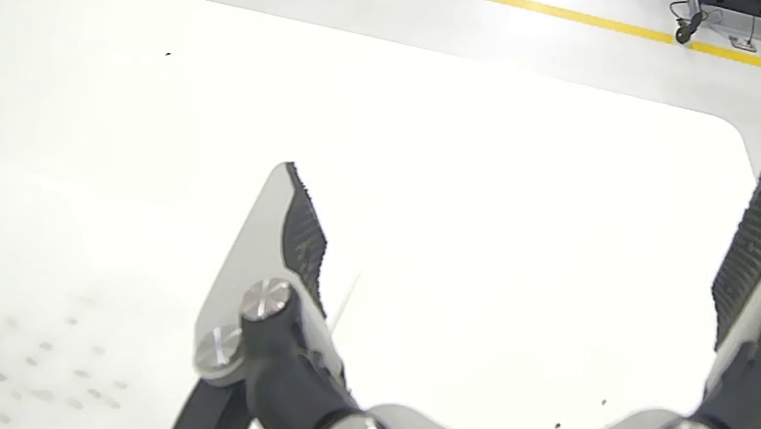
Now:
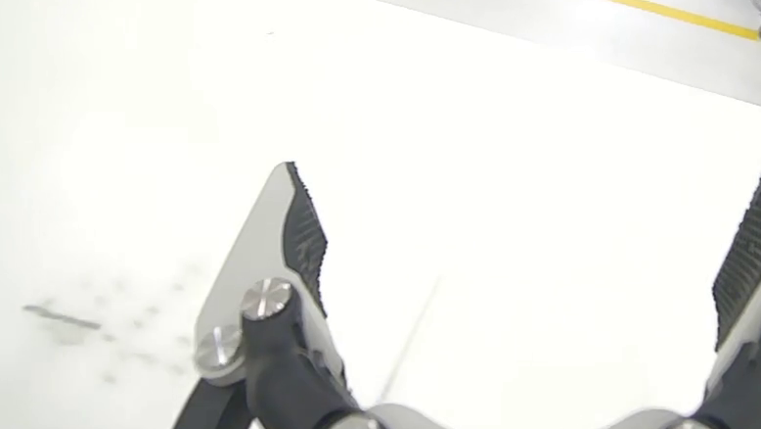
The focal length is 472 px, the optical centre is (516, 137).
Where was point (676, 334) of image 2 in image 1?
[592, 319]
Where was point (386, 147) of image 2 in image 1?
[299, 159]
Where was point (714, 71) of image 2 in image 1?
[636, 74]
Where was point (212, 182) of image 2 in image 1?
[110, 207]
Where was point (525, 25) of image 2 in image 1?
[453, 37]
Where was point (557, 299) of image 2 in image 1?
[476, 296]
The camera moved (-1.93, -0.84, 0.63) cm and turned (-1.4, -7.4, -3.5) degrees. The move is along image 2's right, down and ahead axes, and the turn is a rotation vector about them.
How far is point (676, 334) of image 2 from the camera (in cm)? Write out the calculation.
Same point in image 1: (592, 319)
Lens distortion: small
Corrected for the turn = (592, 319) rotated by (1.4, 7.4, 3.5) degrees = (644, 317)
Parallax in x = 644 - 676 = -32 px
Pixels from centre = 644 - 516 = 128 px
Depth = (focal length * move right - pixels from centre * move ahead) / parallax = (472 * (-1.93) - 128 * 0.63) / (-32) = (-910.96 - 80.64) / (-32) = -991.6 / (-32) = 31.0 cm
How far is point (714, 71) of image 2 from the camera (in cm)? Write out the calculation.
Same point in image 1: (636, 74)
Lens distortion: small
Corrected for the turn = (636, 74) rotated by (1.4, 7.4, 3.5) degrees = (708, 69)
Parallax in x = 708 - 714 = -6 px, too small to triangulate
Depth: about 178.6 cm
